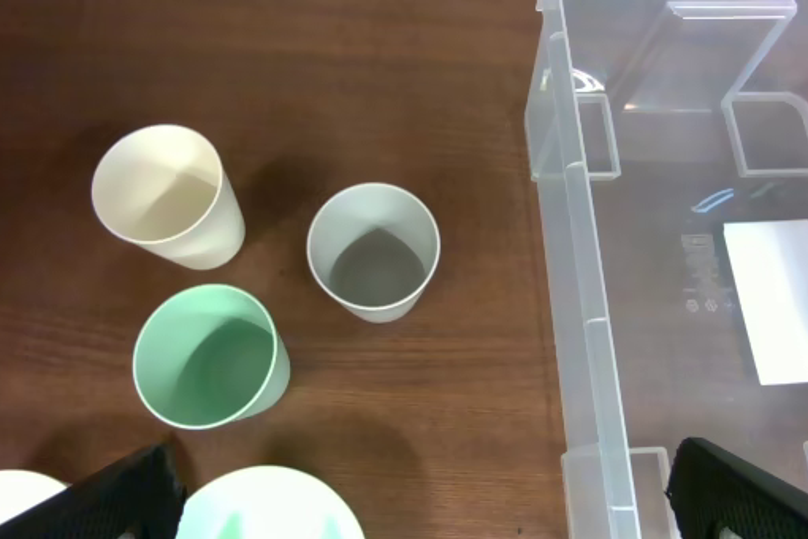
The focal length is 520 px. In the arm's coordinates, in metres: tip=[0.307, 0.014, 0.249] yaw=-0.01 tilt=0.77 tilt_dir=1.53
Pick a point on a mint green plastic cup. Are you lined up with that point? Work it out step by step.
Mint green plastic cup: at (209, 349)
Where the gripper would land if lowered straight down: (416, 459)
Error right in the picture ≈ -0.140 m
Error up in the picture ≈ 0.068 m
Picture right, in the arm's axes = (cos(yaw), sin(yaw)) = (cos(-0.01), sin(-0.01)) = (1.000, -0.010)
Picture up, in the arm's axes = (-sin(yaw), cos(yaw)) = (0.010, 1.000)
Move = error right × picture right + error up × picture up = -0.140 × (1.000, -0.010) + 0.068 × (0.010, 1.000) = (-0.139, 0.069) m
Target = tip + move = (0.307, 0.014) + (-0.139, 0.069) = (0.168, 0.083) m
Distance to move = √((-0.139)² + 0.069²) = 0.155 m
Lined up (within 0.02 m)? 0.155 ≥ 0.02, so no
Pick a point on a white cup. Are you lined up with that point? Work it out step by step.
White cup: at (163, 198)
Where the gripper would land if lowered straight down: (416, 459)
Error right in the picture ≈ -0.178 m
Error up in the picture ≈ 0.168 m
Picture right, in the arm's axes = (cos(yaw), sin(yaw)) = (cos(-0.01), sin(-0.01)) = (1.000, -0.010)
Picture up, in the arm's axes = (-sin(yaw), cos(yaw)) = (0.010, 1.000)
Move = error right × picture right + error up × picture up = -0.178 × (1.000, -0.010) + 0.168 × (0.010, 1.000) = (-0.176, 0.170) m
Target = tip + move = (0.307, 0.014) + (-0.176, 0.170) = (0.131, 0.184) m
Distance to move = √((-0.176)² + 0.170²) = 0.245 m
Lined up (within 0.02 m)? 0.245 ≥ 0.02, so no
